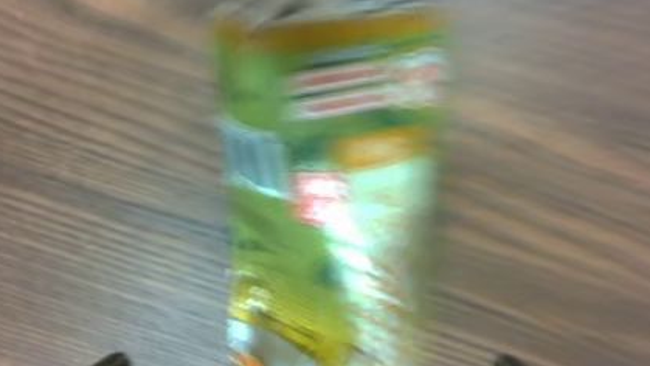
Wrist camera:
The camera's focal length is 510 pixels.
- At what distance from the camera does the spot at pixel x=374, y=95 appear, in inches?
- 4.7 in
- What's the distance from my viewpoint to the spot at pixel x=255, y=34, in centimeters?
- 11.8 cm
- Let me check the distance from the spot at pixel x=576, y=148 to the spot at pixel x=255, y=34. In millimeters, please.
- 116 mm
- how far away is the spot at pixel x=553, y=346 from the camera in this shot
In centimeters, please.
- 19.7 cm
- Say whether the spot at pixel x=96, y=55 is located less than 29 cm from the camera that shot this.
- yes
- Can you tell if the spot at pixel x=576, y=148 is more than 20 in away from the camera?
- no
